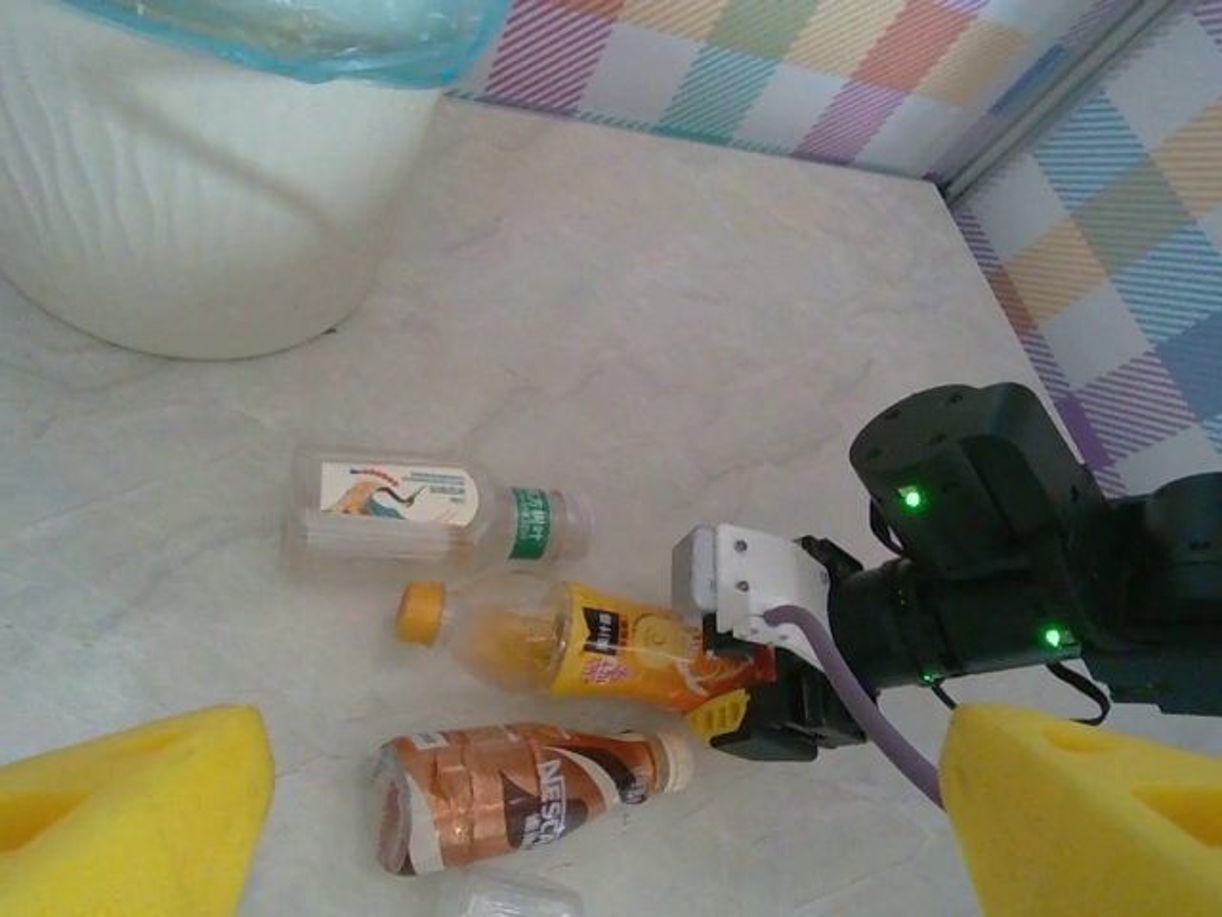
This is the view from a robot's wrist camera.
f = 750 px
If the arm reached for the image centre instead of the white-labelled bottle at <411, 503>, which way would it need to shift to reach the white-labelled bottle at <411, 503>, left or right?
Left

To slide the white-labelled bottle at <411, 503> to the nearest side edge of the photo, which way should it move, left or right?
Left

